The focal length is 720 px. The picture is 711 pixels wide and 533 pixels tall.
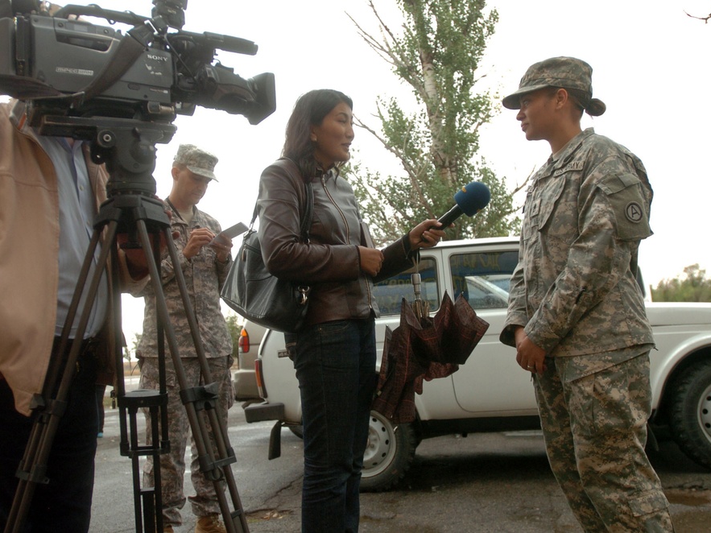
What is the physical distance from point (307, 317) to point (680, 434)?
145 inches

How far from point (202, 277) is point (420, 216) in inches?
521

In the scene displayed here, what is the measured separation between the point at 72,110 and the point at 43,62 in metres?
0.14

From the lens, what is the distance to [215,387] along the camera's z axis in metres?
1.88

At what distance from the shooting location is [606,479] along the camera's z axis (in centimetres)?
251

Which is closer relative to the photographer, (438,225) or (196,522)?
(438,225)

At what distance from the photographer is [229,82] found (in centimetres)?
210

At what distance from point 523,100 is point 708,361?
334cm

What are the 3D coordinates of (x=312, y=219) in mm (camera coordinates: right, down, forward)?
(-163, -179, 2731)

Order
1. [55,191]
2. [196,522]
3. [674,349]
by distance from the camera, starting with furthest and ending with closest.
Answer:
[674,349], [196,522], [55,191]

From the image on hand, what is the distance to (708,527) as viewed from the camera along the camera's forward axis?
154 inches

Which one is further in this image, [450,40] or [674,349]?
[450,40]

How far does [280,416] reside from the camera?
18.1 ft

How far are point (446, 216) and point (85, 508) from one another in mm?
1588

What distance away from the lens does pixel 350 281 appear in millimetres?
2680

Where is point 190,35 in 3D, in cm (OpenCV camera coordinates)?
(-47, -66, 204)

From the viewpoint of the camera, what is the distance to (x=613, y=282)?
8.47ft

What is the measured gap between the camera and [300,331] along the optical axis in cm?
266

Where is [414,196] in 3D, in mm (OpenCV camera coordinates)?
(1397, -1655, 17058)

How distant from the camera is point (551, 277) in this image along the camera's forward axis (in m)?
2.78

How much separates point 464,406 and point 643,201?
9.82ft

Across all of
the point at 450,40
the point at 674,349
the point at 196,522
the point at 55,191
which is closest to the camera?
the point at 55,191

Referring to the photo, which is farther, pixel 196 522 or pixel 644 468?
pixel 196 522
